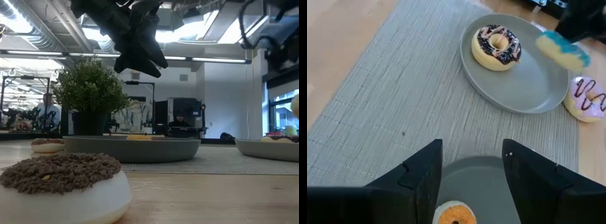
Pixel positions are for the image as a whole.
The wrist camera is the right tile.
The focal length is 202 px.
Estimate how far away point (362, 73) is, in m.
0.286
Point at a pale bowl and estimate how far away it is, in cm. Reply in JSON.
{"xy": [538, 78], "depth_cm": 36.2}
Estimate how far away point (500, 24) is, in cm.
38.4
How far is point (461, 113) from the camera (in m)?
0.301
